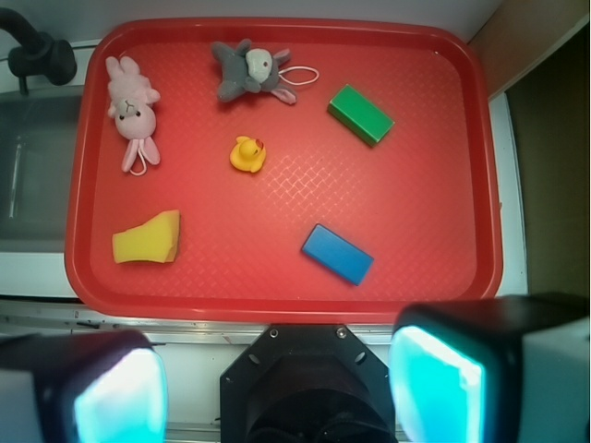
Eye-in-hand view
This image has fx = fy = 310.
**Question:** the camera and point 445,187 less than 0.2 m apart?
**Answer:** no

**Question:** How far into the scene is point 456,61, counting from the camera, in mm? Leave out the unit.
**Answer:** 308

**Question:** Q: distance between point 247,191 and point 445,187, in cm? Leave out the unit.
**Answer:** 19.5

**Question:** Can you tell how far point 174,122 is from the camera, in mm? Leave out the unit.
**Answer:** 294

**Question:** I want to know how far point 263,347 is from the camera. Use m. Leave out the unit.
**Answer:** 0.258

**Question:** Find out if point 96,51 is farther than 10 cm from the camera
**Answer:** yes

